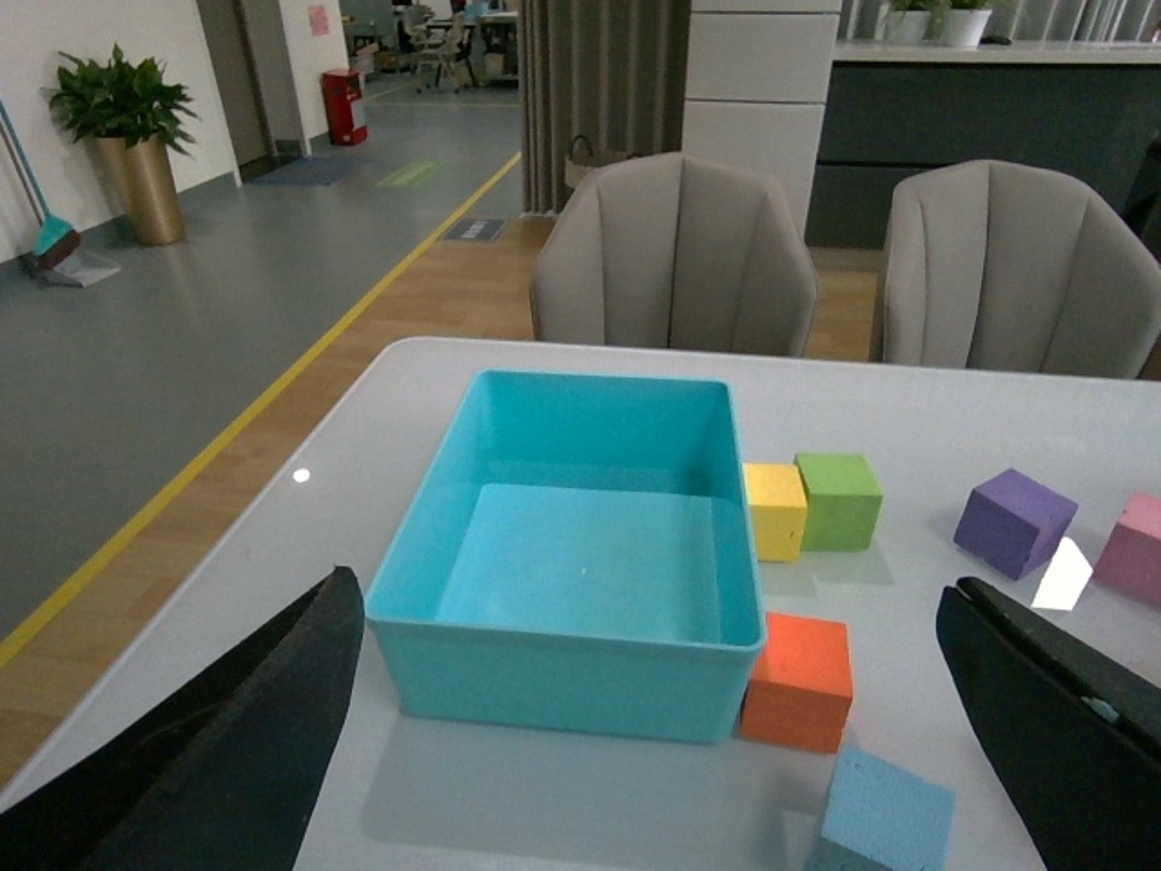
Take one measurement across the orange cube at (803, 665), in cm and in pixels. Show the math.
Physical size ≈ 7.9 cm
Edges: (788, 746), (813, 620)
Size in the image = √((813 − 788)² + (746 − 620)²) = 128 px
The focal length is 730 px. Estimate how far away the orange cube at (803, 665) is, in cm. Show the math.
Depth = focal length × physical size ÷ size in the image = 730 × 7.9 ÷ 128 = 45.1 cm
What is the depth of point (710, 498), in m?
0.667
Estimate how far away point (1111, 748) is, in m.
0.072
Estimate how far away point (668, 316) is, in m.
1.065
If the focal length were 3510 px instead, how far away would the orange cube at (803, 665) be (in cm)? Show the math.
Depth = focal length × physical size ÷ size in the image = 3510 × 7.9 ÷ 128 = 216.6 cm
